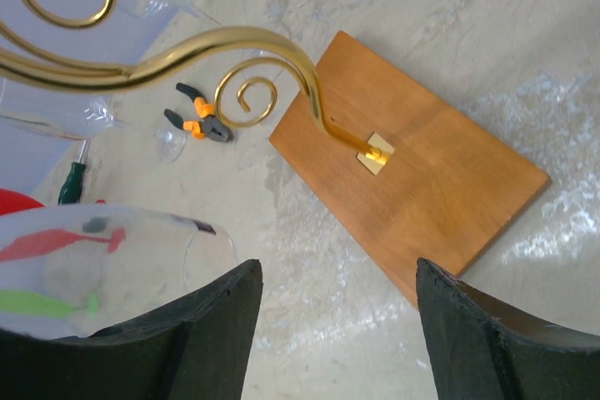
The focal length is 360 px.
teleop check: sideways distance from claw to the pliers? Round it.
I need to move sideways to line up with the pliers, and the move is 15 cm left.
The pliers: how far in front of the fingers, along the direction the hand points? Round it.
The forward offset of the pliers from the gripper's fingertips along the gripper's pointing direction is 27 cm.
